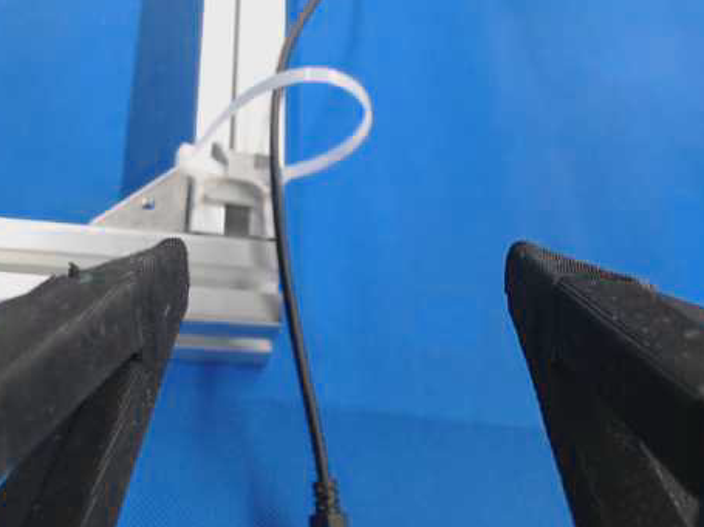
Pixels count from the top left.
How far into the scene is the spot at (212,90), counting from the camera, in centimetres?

Depth: 32.9 centimetres.

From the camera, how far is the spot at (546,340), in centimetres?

Approximately 13.5 centimetres.

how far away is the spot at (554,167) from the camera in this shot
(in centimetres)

The depth is 38.0 centimetres.

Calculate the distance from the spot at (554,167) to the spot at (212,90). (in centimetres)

~13.7 centimetres

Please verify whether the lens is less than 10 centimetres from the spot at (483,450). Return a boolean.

false

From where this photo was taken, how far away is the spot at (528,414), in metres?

It's about 0.322 metres away.

